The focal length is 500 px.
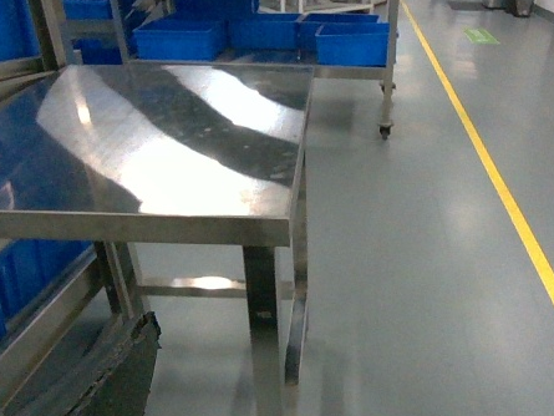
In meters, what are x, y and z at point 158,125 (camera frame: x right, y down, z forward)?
(-0.186, -0.131, 0.809)

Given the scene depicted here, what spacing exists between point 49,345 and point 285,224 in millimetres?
897

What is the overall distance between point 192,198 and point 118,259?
2.742 ft

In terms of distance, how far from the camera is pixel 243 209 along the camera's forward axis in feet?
1.83

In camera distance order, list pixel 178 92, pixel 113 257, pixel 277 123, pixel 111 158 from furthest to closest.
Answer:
pixel 113 257
pixel 178 92
pixel 277 123
pixel 111 158

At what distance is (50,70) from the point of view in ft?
3.63

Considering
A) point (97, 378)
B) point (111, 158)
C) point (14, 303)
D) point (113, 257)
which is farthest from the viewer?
point (113, 257)

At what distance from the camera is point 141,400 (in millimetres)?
94

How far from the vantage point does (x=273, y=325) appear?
24.74 inches

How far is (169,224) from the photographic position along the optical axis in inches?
21.89

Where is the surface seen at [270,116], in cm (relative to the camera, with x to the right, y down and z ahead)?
(-1.0, -14.9, 82.4)

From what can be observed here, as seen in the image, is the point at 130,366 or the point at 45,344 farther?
the point at 45,344

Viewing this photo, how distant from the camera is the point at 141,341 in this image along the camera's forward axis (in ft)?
0.30

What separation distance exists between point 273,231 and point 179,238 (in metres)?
0.10

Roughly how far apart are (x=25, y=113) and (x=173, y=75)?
298 mm

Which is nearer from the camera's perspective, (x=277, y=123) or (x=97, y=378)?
(x=97, y=378)

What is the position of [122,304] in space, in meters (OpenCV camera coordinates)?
(-0.436, 0.275, 1.445)

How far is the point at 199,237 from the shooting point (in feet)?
1.84

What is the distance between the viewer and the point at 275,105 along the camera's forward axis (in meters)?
0.87

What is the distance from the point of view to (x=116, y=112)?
0.86m

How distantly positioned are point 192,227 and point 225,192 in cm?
6.7

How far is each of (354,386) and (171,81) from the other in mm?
885

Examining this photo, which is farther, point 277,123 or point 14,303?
point 14,303
